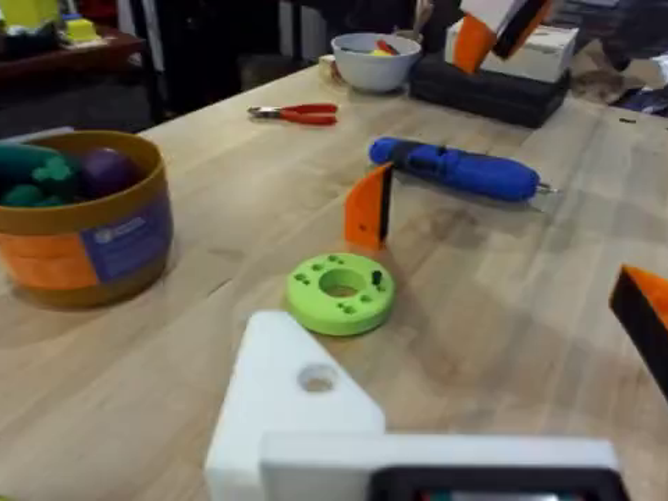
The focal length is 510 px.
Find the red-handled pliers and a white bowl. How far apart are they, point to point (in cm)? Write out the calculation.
Red-handled pliers: pixel (295, 112), depth ≈ 76.9 cm
White bowl: pixel (375, 63), depth ≈ 81.6 cm
Difference across the image ≈ 15.1 cm
Depth difference = 81.6 - 76.9 = 4.7 cm
Distance = √(difference across the image² + depth difference²) = √(15.1² + 4.7²) = 15.8 cm
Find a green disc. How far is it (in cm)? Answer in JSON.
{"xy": [341, 294], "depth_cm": 43.3}
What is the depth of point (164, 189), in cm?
41.1
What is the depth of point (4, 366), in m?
0.355
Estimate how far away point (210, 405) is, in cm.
34.0
